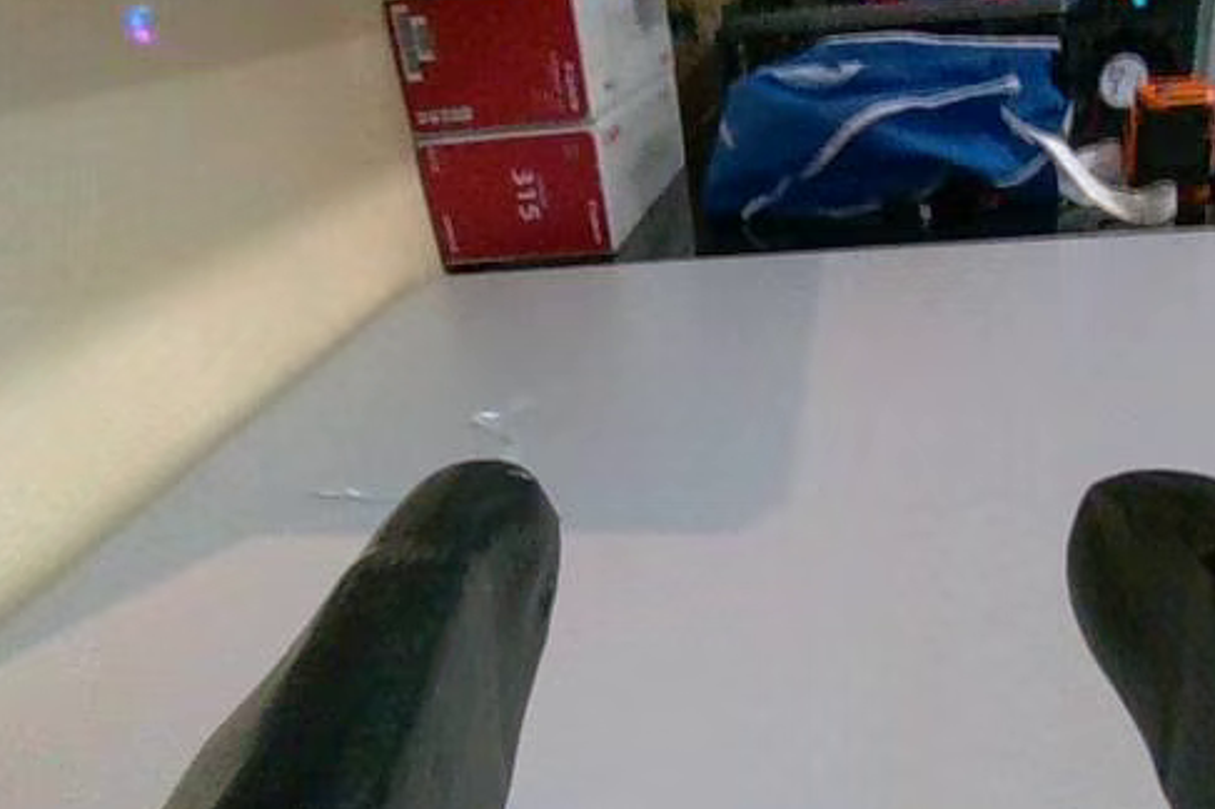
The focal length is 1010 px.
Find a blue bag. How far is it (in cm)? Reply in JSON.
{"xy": [856, 126], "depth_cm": 75.1}
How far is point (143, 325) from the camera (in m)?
0.503
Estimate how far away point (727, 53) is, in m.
1.072
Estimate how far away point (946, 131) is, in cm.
76.0
